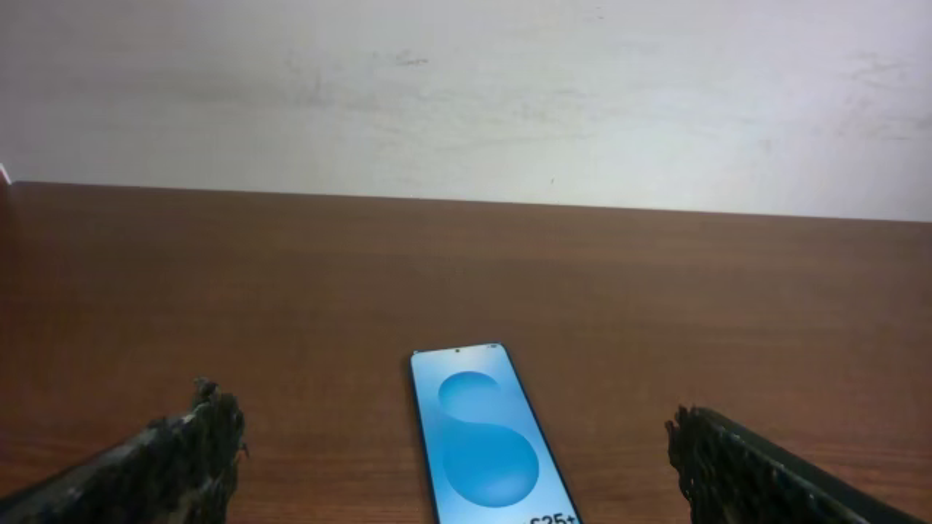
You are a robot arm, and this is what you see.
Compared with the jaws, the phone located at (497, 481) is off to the right.
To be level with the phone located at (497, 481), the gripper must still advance 11.4 centimeters.
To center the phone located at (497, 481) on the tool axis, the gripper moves 1.7 centimeters to the right and 15.6 centimeters down.
